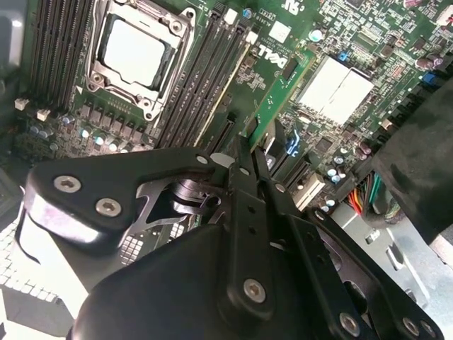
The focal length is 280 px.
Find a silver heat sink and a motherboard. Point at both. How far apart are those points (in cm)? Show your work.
Silver heat sink: at (333, 85), depth ≈ 22.2 cm
Motherboard: at (368, 35), depth ≈ 21.0 cm
Gap across the image ≈ 4.1 cm
Depth gap = 22.2 - 21.0 = 1.2 cm
Total distance = sqrt(gap across the image^2 + depth gap^2) = sqrt(4.1^2 + 1.2^2) = 4.3 cm
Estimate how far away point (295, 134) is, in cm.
24.0
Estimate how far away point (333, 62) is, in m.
0.216
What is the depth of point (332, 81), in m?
0.221
